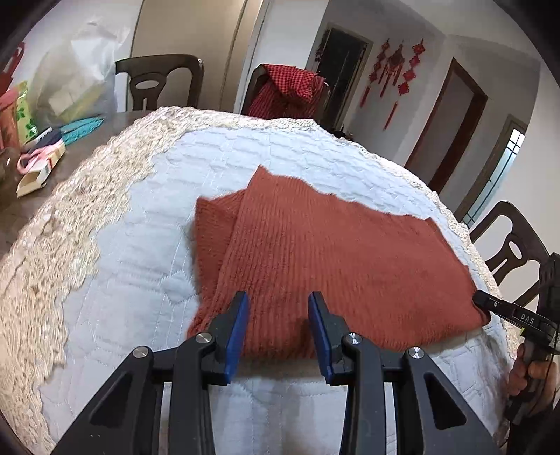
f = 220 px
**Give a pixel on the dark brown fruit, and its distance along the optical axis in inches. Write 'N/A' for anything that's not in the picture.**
N/A

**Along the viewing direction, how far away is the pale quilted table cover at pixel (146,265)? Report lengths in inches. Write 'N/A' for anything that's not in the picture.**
5.6 inches

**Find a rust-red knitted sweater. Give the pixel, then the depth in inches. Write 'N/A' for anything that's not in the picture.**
(332,252), 6.9 inches

